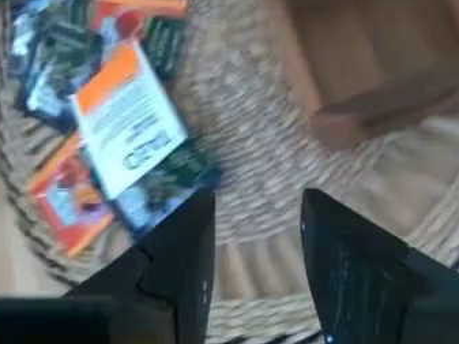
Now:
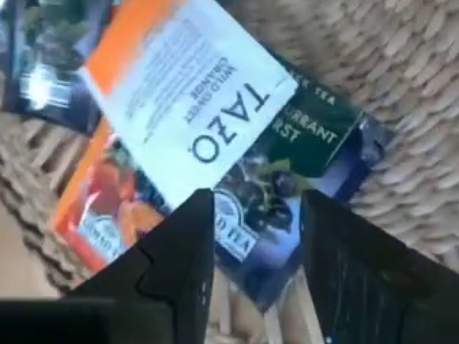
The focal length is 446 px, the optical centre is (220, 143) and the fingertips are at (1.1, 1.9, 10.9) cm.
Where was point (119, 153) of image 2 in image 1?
[83, 152]
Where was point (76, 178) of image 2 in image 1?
[52, 162]
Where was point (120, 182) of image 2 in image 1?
[80, 170]
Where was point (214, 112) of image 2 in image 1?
[142, 141]
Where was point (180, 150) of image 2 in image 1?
[118, 159]
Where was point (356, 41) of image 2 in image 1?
[226, 120]
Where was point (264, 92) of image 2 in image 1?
[170, 136]
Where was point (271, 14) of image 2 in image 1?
[188, 93]
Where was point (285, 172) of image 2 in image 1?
[172, 183]
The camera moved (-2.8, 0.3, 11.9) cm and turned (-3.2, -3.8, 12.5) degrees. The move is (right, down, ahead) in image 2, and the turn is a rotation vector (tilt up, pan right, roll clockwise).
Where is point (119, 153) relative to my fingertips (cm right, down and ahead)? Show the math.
Match in image 1: (83, 152)
Lens distortion: small
With the camera's turn undone = (83, 152) rotated by (3.2, 3.8, -12.5) degrees = (117, 153)
Disparity in x = 117 − 119 = -2 px, too small to triangulate
Depth by eye ≈ 18.5 cm
Right of the camera = (x − centre x) × depth ÷ focal length = (119 − 220) × 18.5 ÷ 446 = -4.2 cm
Down from the camera = (y − centre y) × depth ÷ focal length = (153 − 143) × 18.5 ÷ 446 = 0.4 cm
Offset = (right, down, depth) − fingertips = (-4.2, 0.4, 18.5) − (1.1, 1.9, 10.9) = (-5.3, -1.5, 7.6) cm
Is that point where the fingertips would close? no
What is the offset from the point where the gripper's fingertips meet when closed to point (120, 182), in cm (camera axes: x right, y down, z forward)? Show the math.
Match in image 1: (80, 170)
Lens distortion: small
With the camera's turn undone = (80, 170) rotated by (3.2, 3.8, -12.5) degrees = (118, 171)
Disparity in y = 171 − 182 = -11 px
Pixels from centre = 171 − 143 = 28 px
Depth = (focal length × move down − pixels from centre × move ahead) ÷ disparity = (446 × 0.3 − 28 × 11.9) ÷ (-11) = (133.8 − 333.2) ÷ (-11) = -199.4 ÷ (-11) = 18.1 cm
Right of the camera = (x − centre x) × depth ÷ focal length = (120 − 220) × 18.1 ÷ 446 = -4.1 cm
Down from the camera = (y − centre y) × depth ÷ focal length = (182 − 143) × 18.1 ÷ 446 = 1.6 cm
Offset = (right, down, depth) − fingertips = (-4.1, 1.6, 18.1) − (1.1, 1.9, 10.9) = (-5.2, -0.3, 7.2) cm
Is that point where the fingertips would close? no
